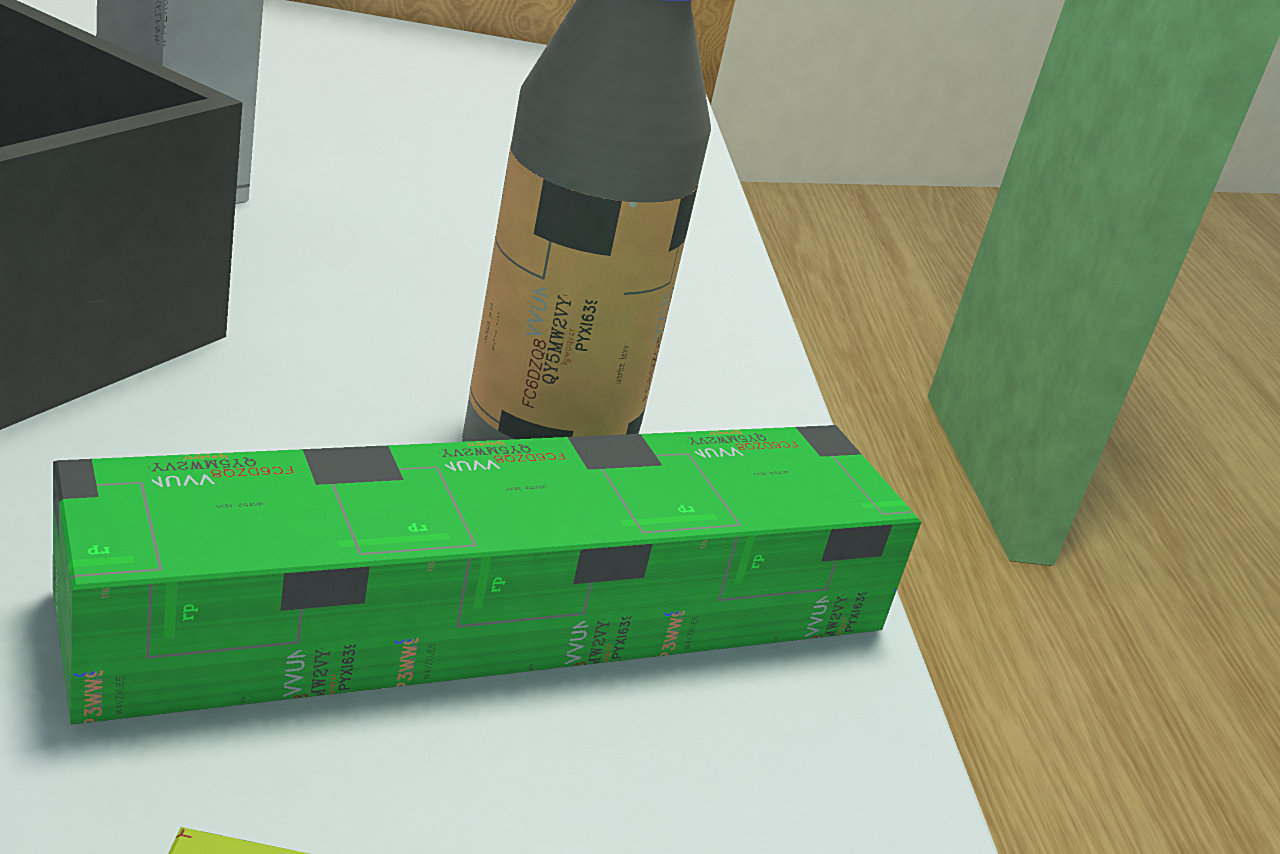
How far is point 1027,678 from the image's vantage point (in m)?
1.962

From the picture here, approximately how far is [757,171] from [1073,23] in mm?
1181

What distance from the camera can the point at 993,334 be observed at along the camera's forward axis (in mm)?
2350

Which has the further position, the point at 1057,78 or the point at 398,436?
the point at 1057,78

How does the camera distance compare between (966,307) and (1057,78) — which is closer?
(1057,78)

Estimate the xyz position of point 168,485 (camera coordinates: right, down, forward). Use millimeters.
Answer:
(-102, 13, 323)

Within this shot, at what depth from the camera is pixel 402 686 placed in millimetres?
338

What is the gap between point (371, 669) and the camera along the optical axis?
33.0 centimetres

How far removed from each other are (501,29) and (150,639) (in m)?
0.522

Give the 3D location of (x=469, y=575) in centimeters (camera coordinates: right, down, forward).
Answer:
(-3.7, 3.2, 32.6)

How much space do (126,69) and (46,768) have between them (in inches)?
8.47

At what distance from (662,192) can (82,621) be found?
0.560 ft

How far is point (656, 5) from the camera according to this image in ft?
1.176

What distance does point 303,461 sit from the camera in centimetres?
34.1

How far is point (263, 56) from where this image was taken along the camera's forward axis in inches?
26.35

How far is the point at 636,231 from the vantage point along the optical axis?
1.236 ft

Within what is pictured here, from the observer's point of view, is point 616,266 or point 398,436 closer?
point 616,266
